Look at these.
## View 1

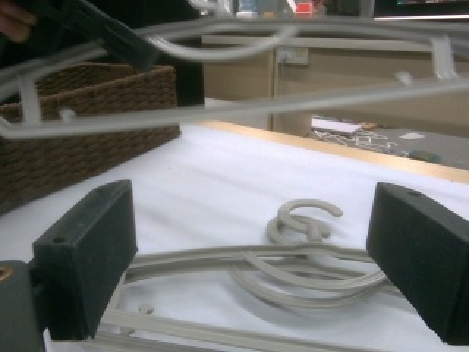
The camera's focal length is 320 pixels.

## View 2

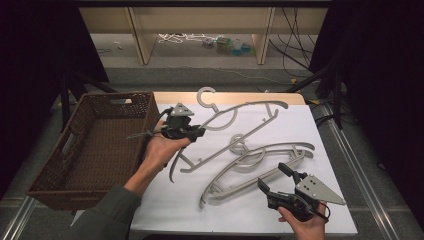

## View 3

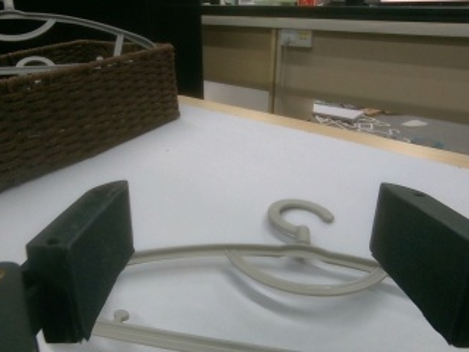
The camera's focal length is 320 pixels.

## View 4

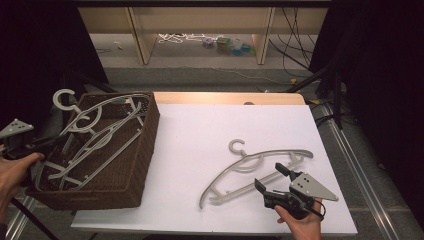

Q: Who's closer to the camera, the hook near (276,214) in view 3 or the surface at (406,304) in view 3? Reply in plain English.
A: The surface at (406,304) in view 3 sits closer.
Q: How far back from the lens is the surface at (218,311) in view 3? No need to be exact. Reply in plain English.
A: I'd say 9 inches.
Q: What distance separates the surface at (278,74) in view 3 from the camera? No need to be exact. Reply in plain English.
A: 75 inches from the camera.
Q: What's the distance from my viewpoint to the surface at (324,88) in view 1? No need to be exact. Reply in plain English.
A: It's roughly 70 inches from the lens.
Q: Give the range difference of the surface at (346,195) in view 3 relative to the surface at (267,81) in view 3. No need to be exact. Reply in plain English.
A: I'd say -63 inches.
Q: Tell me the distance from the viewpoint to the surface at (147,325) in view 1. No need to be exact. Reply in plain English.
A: I'd say 8 inches.
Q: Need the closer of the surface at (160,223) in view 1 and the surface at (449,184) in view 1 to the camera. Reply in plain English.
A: The surface at (160,223) in view 1 is closer.
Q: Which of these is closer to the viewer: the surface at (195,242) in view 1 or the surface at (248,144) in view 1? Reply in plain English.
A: The surface at (195,242) in view 1 is closer to the camera.
